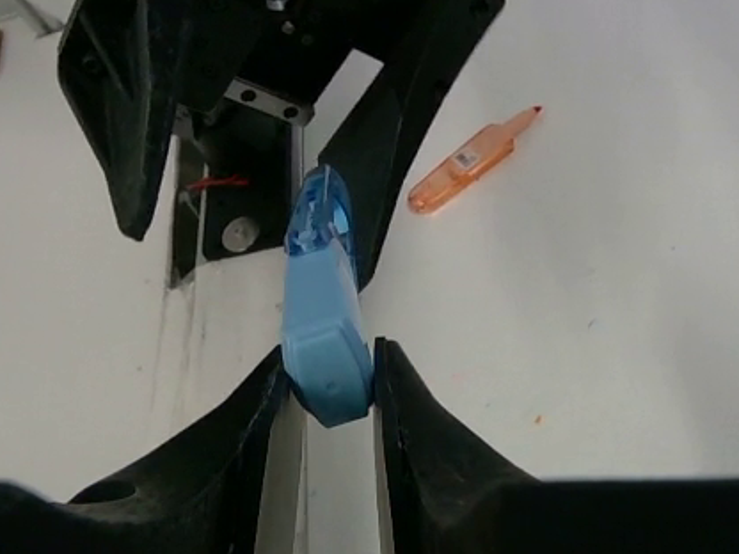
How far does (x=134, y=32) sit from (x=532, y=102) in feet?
1.136

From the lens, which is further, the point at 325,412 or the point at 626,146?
the point at 626,146

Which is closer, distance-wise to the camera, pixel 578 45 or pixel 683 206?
pixel 683 206

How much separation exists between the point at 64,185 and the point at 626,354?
499mm

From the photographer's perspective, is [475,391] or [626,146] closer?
[475,391]

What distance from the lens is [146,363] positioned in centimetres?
51.1

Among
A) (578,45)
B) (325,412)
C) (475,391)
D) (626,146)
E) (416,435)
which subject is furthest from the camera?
(578,45)

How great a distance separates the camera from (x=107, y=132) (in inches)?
9.16

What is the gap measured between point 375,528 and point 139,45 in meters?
0.295

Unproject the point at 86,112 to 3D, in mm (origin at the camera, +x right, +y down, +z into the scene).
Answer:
(-95, -55, 233)

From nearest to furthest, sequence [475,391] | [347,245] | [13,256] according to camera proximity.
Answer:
[347,245]
[475,391]
[13,256]

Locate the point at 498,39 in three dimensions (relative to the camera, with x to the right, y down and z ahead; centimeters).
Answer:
(10.1, -18.7, 54.9)

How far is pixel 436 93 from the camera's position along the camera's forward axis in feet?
0.867

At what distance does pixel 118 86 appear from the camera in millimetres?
229

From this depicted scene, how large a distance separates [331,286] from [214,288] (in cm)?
39.8

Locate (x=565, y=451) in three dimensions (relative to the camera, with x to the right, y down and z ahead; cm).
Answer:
(10.8, 9.7, 38.9)

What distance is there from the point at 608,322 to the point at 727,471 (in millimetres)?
101

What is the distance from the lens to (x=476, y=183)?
0.491m

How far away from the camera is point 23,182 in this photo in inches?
25.75

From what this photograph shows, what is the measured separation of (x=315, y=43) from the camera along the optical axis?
0.891 ft

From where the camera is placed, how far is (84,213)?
0.607 m

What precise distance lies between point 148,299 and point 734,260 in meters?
0.406

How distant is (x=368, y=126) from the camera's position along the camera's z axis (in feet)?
0.897
